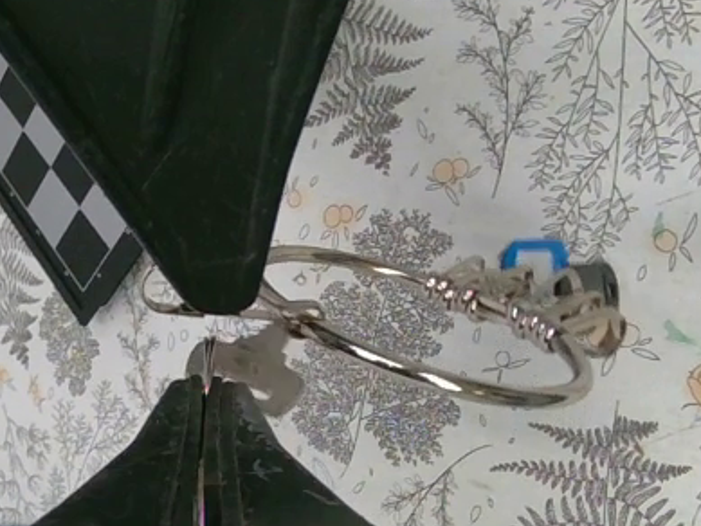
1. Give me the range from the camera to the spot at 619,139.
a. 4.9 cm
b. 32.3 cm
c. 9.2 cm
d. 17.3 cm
b
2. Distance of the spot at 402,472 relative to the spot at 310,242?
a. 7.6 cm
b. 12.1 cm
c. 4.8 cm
b
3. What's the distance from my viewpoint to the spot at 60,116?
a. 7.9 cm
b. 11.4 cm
b
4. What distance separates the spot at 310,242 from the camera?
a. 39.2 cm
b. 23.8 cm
a
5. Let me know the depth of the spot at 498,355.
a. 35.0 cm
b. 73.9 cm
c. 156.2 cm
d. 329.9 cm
a
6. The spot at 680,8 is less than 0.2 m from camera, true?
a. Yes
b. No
b
